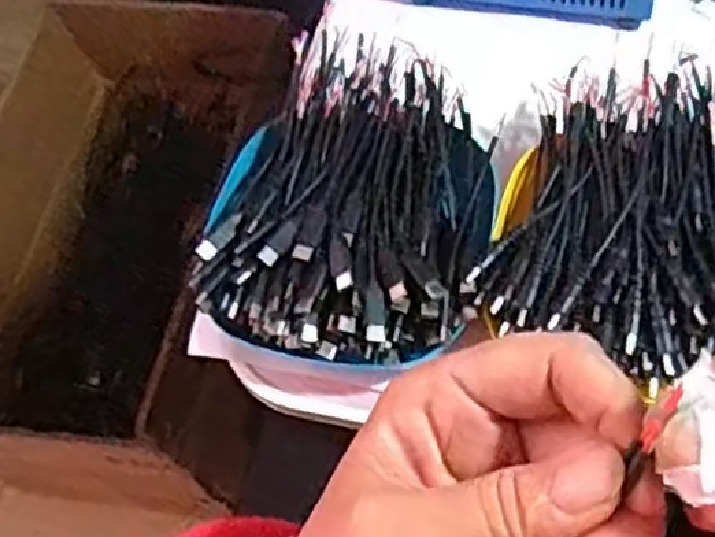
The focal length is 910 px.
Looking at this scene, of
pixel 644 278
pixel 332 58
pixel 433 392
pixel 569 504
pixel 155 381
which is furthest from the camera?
pixel 155 381

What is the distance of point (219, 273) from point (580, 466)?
249mm

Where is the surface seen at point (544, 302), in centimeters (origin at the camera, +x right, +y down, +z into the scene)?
(8.1, 1.5, 39.0)

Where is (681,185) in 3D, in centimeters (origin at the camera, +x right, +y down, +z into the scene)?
(15.2, -3.9, 41.4)

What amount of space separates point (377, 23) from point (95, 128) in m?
0.62

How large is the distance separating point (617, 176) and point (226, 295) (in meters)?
0.19

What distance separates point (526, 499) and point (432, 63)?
309mm

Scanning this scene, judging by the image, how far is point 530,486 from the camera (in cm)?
20.9

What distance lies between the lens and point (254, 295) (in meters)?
0.42

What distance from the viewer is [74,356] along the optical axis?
105.1 cm

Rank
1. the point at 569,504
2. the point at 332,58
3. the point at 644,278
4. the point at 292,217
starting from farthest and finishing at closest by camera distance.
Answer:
the point at 332,58
the point at 292,217
the point at 644,278
the point at 569,504

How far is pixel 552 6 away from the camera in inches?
19.90

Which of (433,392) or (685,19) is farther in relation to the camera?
(685,19)

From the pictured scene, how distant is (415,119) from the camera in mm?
462

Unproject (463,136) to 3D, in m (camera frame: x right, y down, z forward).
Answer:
(0.054, -0.067, 0.461)

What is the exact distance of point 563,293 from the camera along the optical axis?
0.39 metres

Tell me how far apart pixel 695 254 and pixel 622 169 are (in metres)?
0.05

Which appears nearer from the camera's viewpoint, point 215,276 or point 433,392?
point 433,392

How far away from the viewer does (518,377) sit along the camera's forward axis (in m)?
0.23

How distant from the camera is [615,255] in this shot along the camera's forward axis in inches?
15.36

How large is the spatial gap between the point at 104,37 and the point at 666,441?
2.949ft

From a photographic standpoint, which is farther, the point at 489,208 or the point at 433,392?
the point at 489,208

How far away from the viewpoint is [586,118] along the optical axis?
0.43 metres
